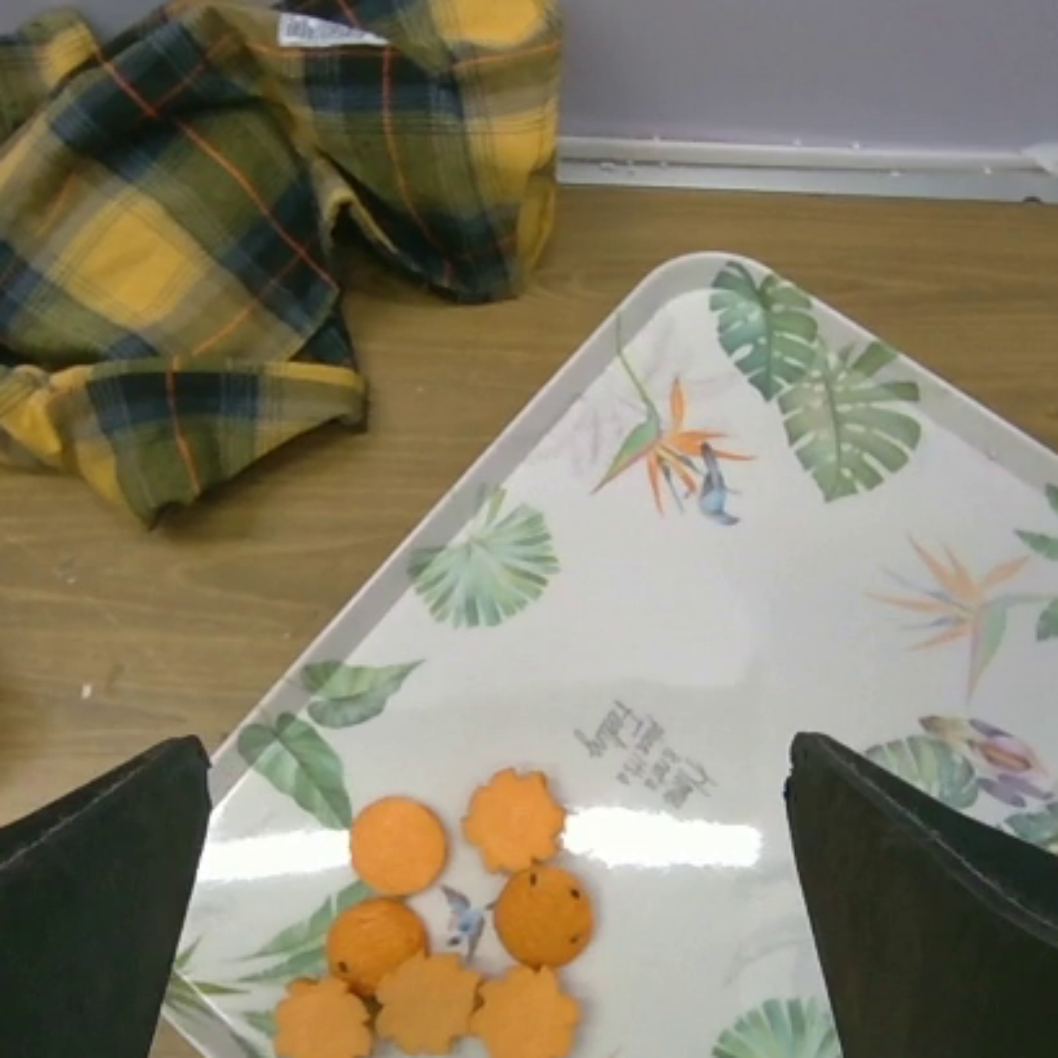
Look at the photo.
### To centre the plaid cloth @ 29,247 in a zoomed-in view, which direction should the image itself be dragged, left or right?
Right.

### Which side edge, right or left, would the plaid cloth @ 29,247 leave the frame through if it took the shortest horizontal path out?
Left.

